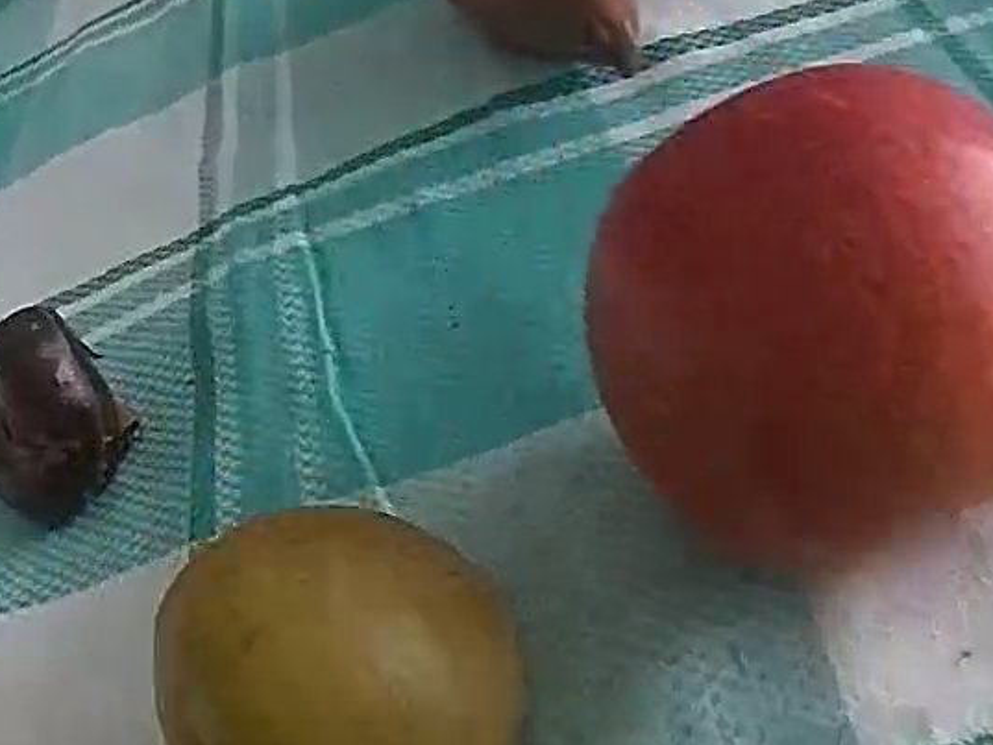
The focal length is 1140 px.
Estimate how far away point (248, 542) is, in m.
0.142
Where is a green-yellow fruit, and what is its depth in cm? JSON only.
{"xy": [333, 655], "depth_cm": 13.2}
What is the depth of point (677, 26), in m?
0.241
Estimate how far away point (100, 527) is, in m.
0.225
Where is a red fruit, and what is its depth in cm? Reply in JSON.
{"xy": [838, 287], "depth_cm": 11.2}
